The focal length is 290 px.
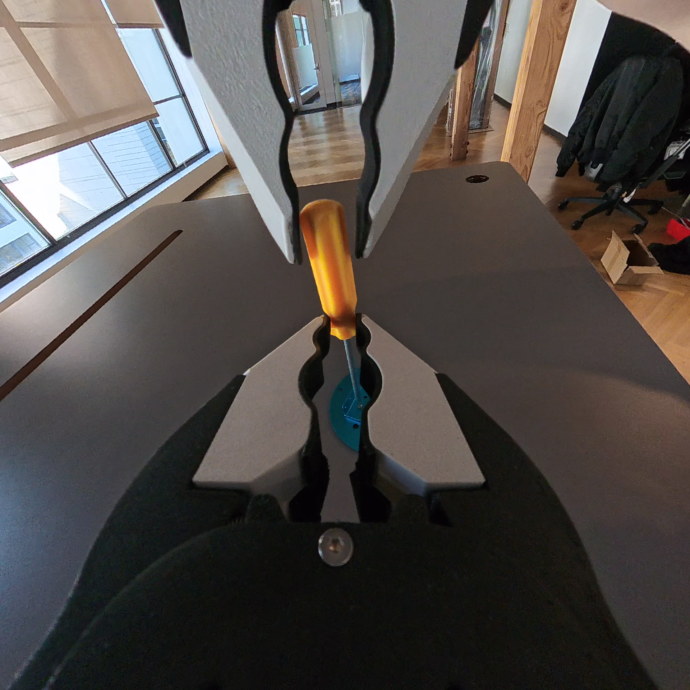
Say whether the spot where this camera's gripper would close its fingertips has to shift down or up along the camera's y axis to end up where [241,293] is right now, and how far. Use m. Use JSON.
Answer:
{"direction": "up", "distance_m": 0.049}

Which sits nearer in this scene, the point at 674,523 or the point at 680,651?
the point at 680,651

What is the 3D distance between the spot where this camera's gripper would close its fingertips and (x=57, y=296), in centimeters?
51.6

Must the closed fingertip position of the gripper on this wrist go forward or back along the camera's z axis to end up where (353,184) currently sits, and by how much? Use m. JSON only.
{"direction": "forward", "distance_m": 0.406}

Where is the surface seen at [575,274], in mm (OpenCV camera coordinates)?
(225, -69, 282)

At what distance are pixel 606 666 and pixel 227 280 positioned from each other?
1.367 feet

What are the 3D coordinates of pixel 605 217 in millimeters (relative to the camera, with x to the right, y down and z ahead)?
(2254, -1104, 2509)

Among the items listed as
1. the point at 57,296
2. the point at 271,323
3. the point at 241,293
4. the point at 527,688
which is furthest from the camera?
the point at 57,296

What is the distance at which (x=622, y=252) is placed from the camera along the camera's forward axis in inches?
71.61

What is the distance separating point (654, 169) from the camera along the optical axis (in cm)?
204.1

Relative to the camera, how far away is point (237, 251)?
440 millimetres

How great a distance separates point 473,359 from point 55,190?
4.634m

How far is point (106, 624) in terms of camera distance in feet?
0.138

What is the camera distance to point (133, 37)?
3966mm

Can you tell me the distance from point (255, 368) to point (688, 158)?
336.5cm

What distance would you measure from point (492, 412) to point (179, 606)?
0.663ft

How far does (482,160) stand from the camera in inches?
152.03

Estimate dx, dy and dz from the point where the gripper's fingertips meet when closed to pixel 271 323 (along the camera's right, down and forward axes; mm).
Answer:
(-78, -8, 155)

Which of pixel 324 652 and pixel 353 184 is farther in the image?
pixel 353 184

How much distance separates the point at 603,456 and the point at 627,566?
5.5cm

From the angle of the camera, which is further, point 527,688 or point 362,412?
point 362,412

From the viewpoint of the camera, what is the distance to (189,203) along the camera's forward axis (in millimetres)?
646

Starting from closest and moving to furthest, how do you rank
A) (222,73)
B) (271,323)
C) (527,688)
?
(527,688), (222,73), (271,323)

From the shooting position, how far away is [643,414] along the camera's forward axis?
18.3 centimetres

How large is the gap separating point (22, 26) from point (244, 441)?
5.046m

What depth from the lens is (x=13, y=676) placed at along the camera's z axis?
0.476ft

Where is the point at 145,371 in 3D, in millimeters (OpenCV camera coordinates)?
(-198, 27, 287)
